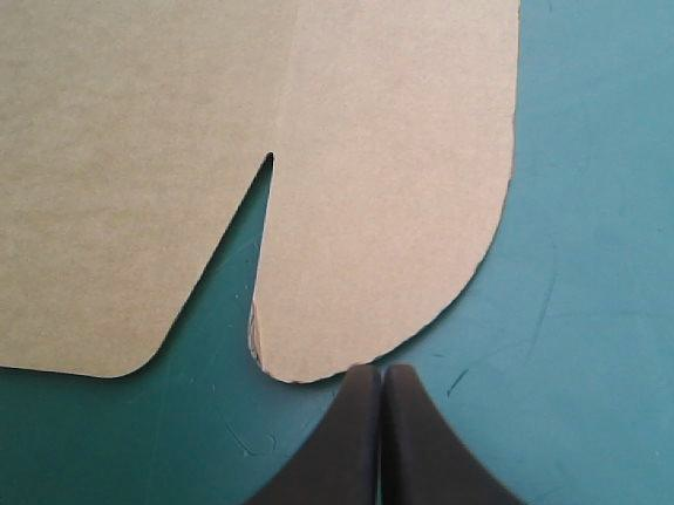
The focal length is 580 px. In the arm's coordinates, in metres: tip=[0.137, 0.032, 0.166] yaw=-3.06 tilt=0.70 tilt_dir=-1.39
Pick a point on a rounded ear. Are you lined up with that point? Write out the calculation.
Rounded ear: at (387, 234)
Spot straight below the gripper: (394, 424)
Offset right in the image ≈ -0.003 m
Offset up in the image ≈ 0.070 m
Image right, in the arm's axes = (cos(yaw), sin(yaw)) = (cos(-3.06), sin(-3.06)) = (-0.997, -0.082)
Image up, in the arm's axes = (-sin(yaw), cos(yaw)) = (0.082, -0.997)
Move = offset right * image right + offset up * image up = -0.003 * (-0.997, -0.082) + 0.070 * (0.082, -0.997) = (0.009, -0.070) m
Target = tip + move = (0.137, 0.032) + (0.009, -0.070) = (0.146, -0.038) m
Length of the move = sqrt(0.009^2 + (-0.070)^2) = 0.071 m
Lined up (within 0.02 m)? 0.071 >= 0.02, so no
